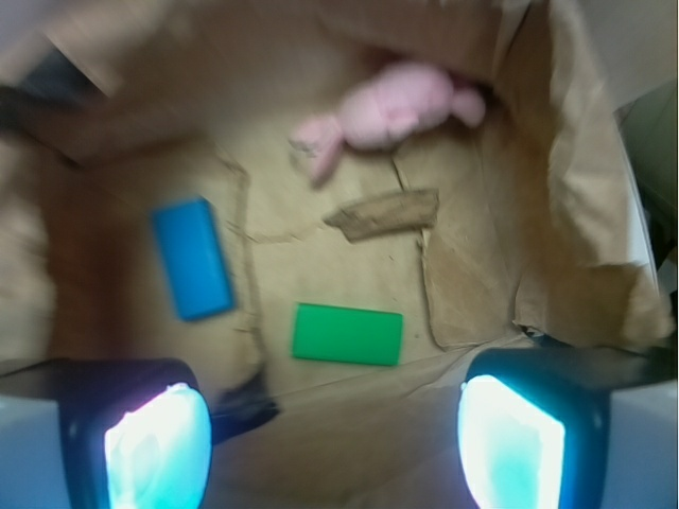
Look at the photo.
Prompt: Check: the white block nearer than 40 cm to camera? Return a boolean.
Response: White block not visible

Prompt: I'm checking: the blue block further than 8.2 cm from the camera? Return a boolean.
Response: True

Prompt: Where in the image do you see a pink plush toy, and how far from the camera (in cm)?
Response: 386,111, 17.8 cm

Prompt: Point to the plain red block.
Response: Not visible

Prompt: Along the viewing direction, how far away is the green block? (in cm)
Response: 19.5 cm

